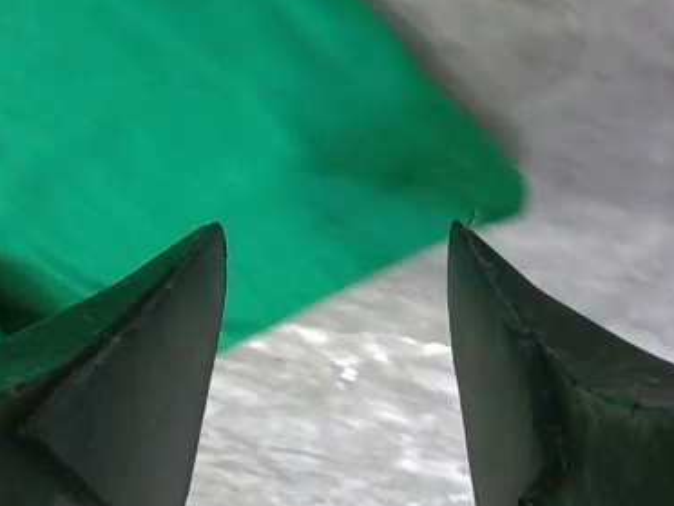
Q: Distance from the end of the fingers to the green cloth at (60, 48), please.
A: 77 millimetres.
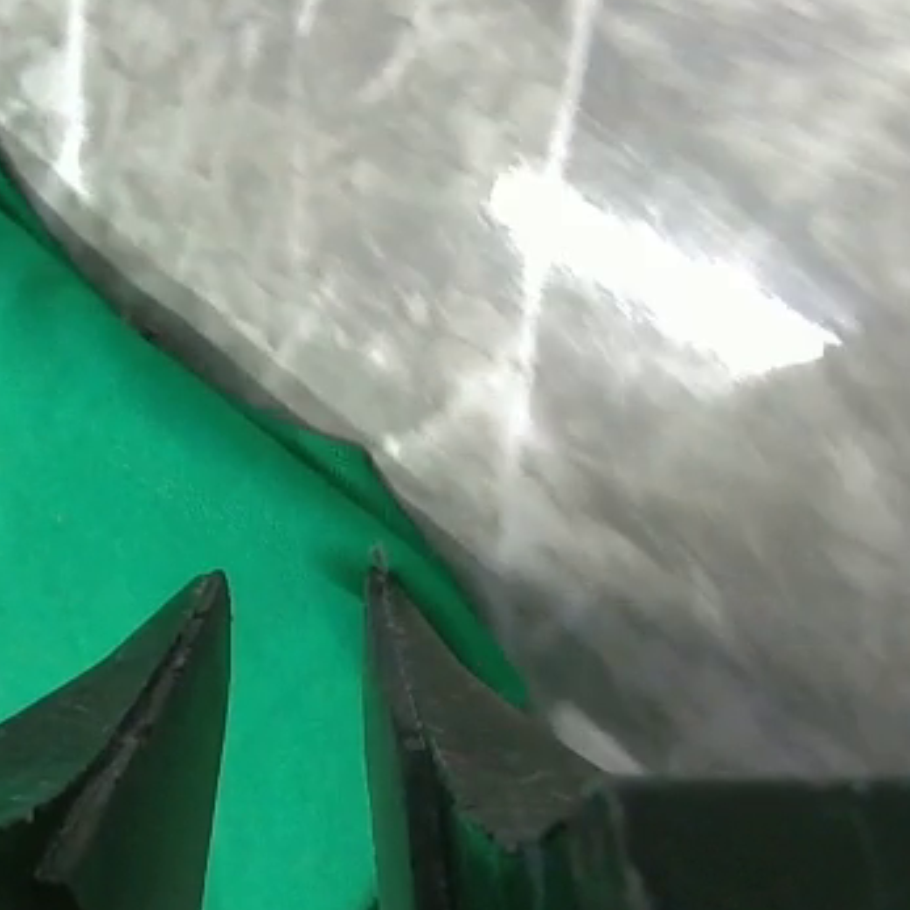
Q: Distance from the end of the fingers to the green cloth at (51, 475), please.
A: 77 millimetres.
